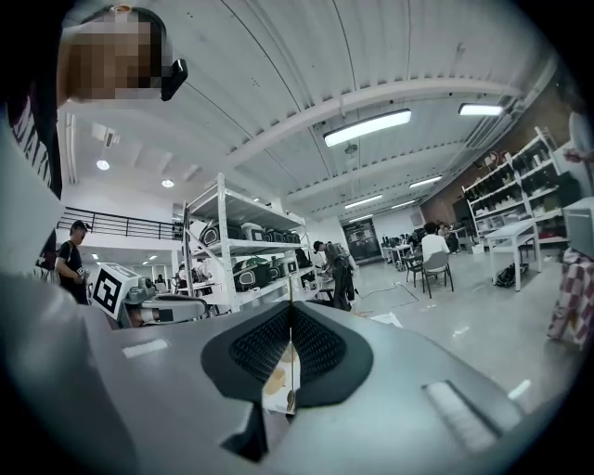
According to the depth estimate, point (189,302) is 0.17m from the camera.
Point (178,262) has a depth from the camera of 5.58m.
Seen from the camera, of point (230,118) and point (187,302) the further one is point (230,118).
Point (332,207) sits 5.01m from the camera.
